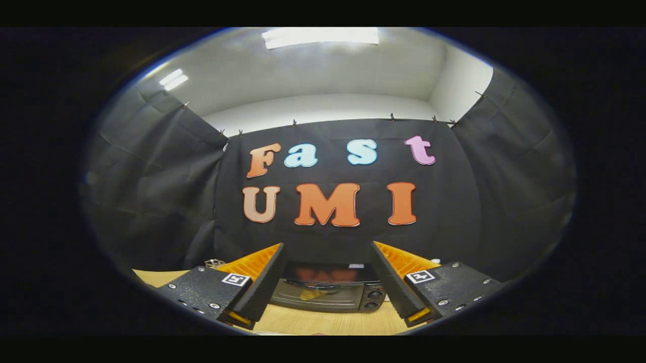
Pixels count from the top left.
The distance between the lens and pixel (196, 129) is nine hundred fifty-four millimetres.
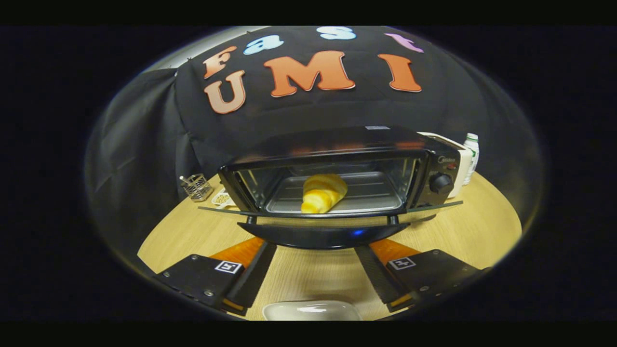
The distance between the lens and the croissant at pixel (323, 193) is two hundred sixty-nine millimetres.
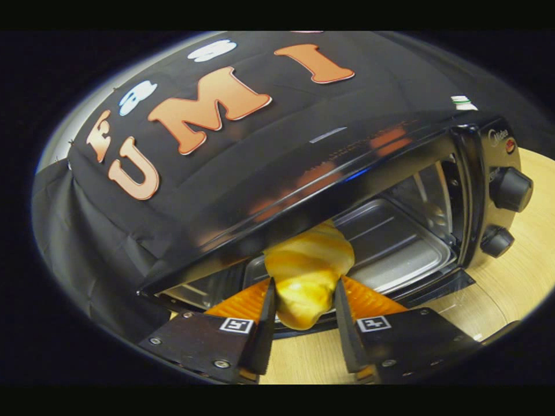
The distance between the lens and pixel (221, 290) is two hundred forty-one millimetres.
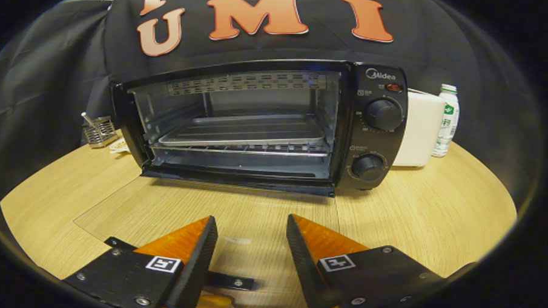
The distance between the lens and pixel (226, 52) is six hundred ninety-three millimetres.
